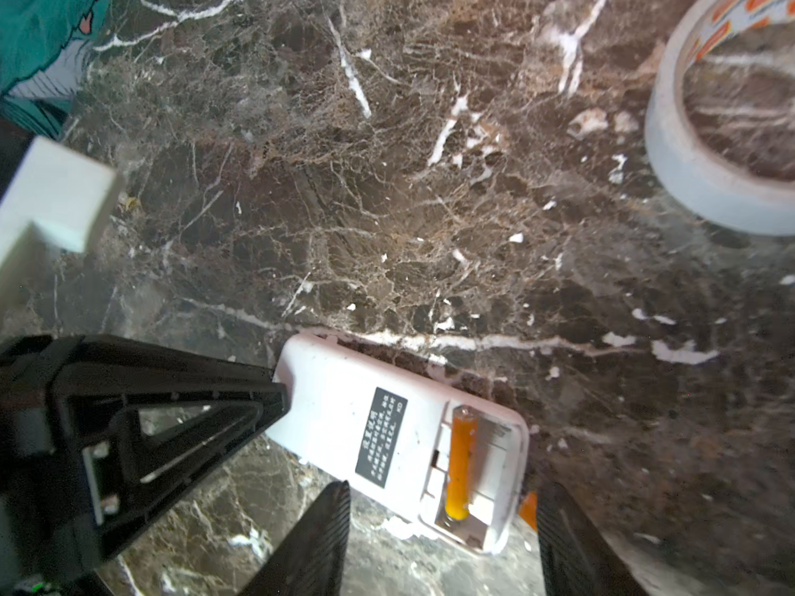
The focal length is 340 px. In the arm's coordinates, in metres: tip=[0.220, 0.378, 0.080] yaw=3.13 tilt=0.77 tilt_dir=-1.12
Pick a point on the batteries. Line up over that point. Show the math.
Batteries: pixel (462, 461)
Going straight down, the gripper lands at: (483, 460)
Gap right in the image: about -0.008 m
Gap up in the image: about 0.000 m
Image right, in the arm's axes = (cos(yaw), sin(yaw)) = (cos(3.13), sin(3.13)) = (-1.000, 0.012)
Image up, in the arm's axes = (-sin(yaw), cos(yaw)) = (-0.012, -1.000)
Move = gap right * image right + gap up * image up = -0.008 * (-1.000, 0.012) + 0.000 * (-0.012, -1.000) = (0.008, 0.000) m
Goal = tip + move = (0.220, 0.378) + (0.008, 0.000) = (0.228, 0.378) m
Length of the move = sqrt(0.008^2 + 0.000^2) = 0.008 m
Lined up before moving (within 0.02 m)? 0.008 < 0.02, so yes
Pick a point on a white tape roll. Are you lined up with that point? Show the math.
White tape roll: pixel (699, 157)
Going straight down, the gripper lands at: (483, 460)
Gap right in the image: about 0.082 m
Gap up in the image: about 0.100 m
Image right, in the arm's axes = (cos(yaw), sin(yaw)) = (cos(3.13), sin(3.13)) = (-1.000, 0.012)
Image up, in the arm's axes = (-sin(yaw), cos(yaw)) = (-0.012, -1.000)
Move = gap right * image right + gap up * image up = 0.082 * (-1.000, 0.012) + 0.100 * (-0.012, -1.000) = (-0.083, -0.099) m
Goal = tip + move = (0.220, 0.378) + (-0.083, -0.099) = (0.137, 0.279) m
Length of the move = sqrt((-0.083)^2 + (-0.099)^2) = 0.129 m
Lined up (within 0.02 m)? 0.129 >= 0.02, so no
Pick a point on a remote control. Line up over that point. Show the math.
Remote control: pixel (358, 407)
Going straight down, the gripper lands at: (483, 460)
Gap right in the image: about -0.058 m
Gap up in the image: about 0.017 m
Image right, in the arm's axes = (cos(yaw), sin(yaw)) = (cos(3.13), sin(3.13)) = (-1.000, 0.012)
Image up, in the arm's axes = (-sin(yaw), cos(yaw)) = (-0.012, -1.000)
Move = gap right * image right + gap up * image up = -0.058 * (-1.000, 0.012) + 0.017 * (-0.012, -1.000) = (0.058, -0.018) m
Goal = tip + move = (0.220, 0.378) + (0.058, -0.018) = (0.278, 0.360) m
Length of the move = sqrt(0.058^2 + (-0.018)^2) = 0.061 m
Lined up before moving (within 0.02 m)? 0.061 >= 0.02, so no
